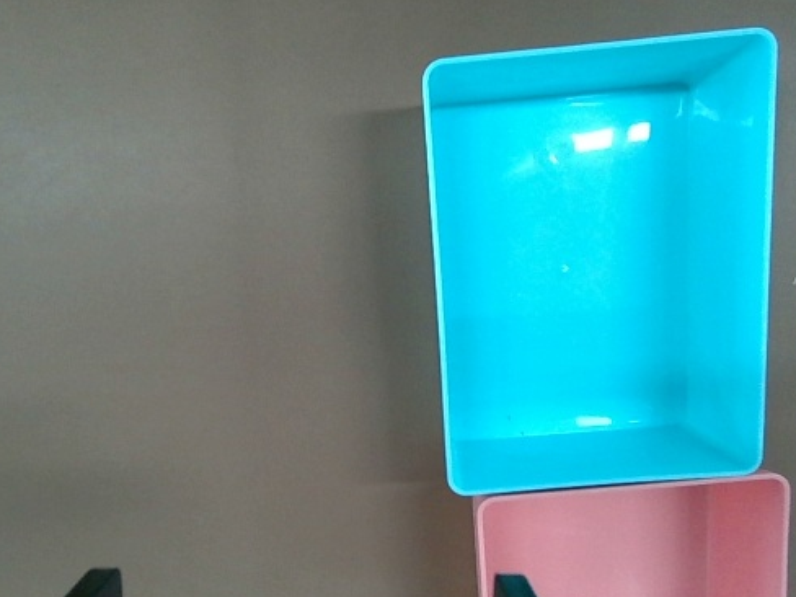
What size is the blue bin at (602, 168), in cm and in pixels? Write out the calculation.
Actual size: about 32.2 cm
Edges: (598, 45), (625, 481)
Size in pixels = sqrt((625 - 598)^2 + (481 - 45)^2) = 437 px
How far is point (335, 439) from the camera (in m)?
0.592
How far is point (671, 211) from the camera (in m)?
0.544
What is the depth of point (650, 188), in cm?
54.2
